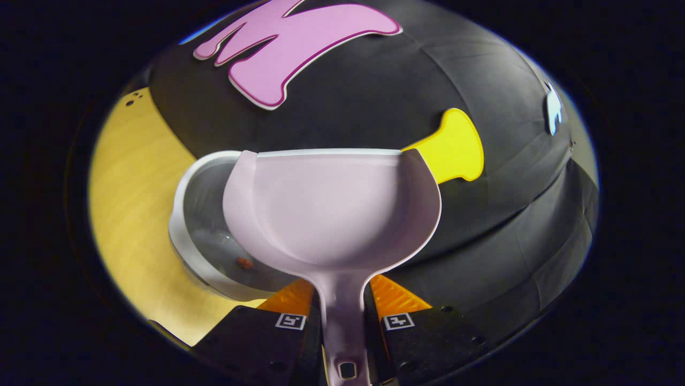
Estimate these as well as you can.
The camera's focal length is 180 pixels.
depth from camera for the surface at 390,166
Round it.
19 cm
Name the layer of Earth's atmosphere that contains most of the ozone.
Most of the ozone is found in the stratosphere.
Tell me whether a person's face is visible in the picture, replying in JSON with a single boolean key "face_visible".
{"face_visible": false}
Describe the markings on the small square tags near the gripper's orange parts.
They are black and white blocky patterns, like printed fiducial markers.
Are the camera and the surface at 292,206 separated by more than 10 cm? Yes or no?
yes
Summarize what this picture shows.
A fisheye view shows a gripper with orange parts holding a pale pink dustpan by its handle, with a white-rimmed container, a wood-toned surface and black fabric bearing colorful cutout shapes beyond it.
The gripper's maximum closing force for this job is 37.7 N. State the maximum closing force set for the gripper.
The maximum closing force is set to 37.7 N.
